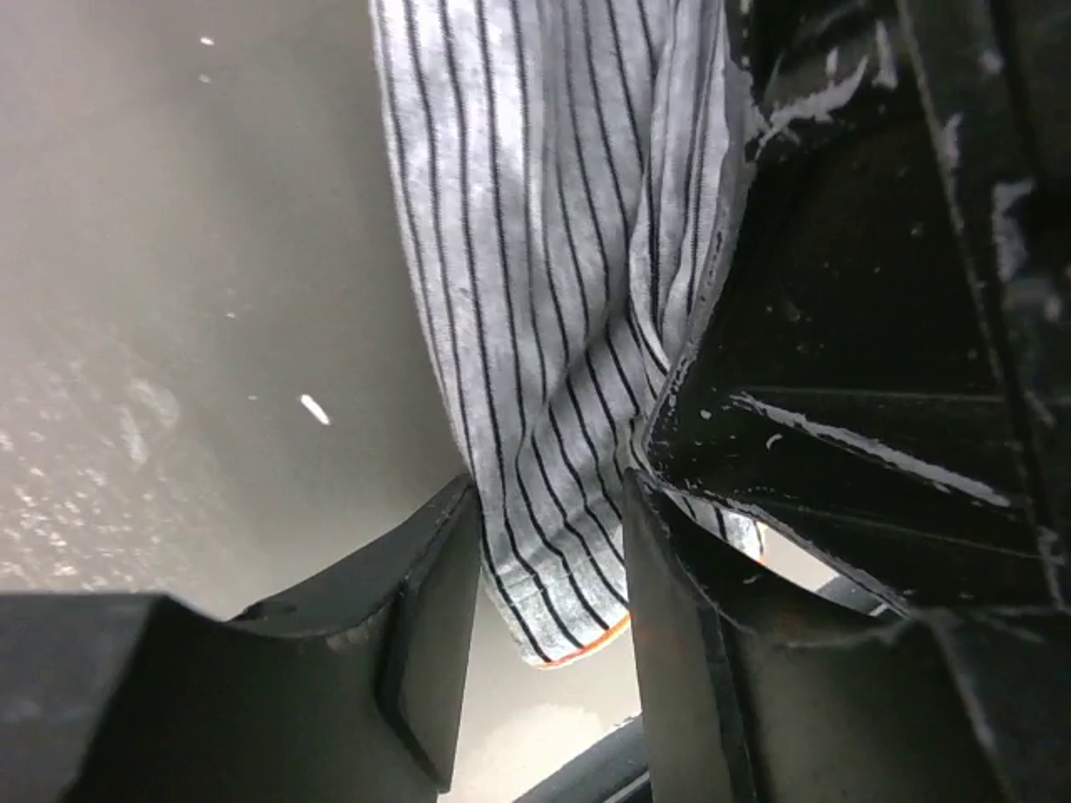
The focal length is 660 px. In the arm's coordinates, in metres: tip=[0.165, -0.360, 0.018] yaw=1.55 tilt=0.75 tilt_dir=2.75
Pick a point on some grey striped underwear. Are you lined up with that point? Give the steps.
Grey striped underwear: at (559, 138)
Going straight down, the gripper lands at: (548, 486)
Offset right in the image ≈ 0.001 m
Offset up in the image ≈ 0.075 m
Image right, in the arm's axes = (cos(yaw), sin(yaw)) = (cos(1.55), sin(1.55)) = (0.021, 1.000)
Image up, in the arm's axes = (-sin(yaw), cos(yaw)) = (-1.000, 0.021)
Move = offset right × image right + offset up × image up = 0.001 × (0.021, 1.000) + 0.075 × (-1.000, 0.021) = (-0.075, 0.003) m
Goal = tip + move = (0.165, -0.360) + (-0.075, 0.003) = (0.090, -0.357) m
Length of the move = √((-0.075)² + 0.003²) = 0.075 m
Lined up (within 0.02 m)? 0.075 ≥ 0.02, so no
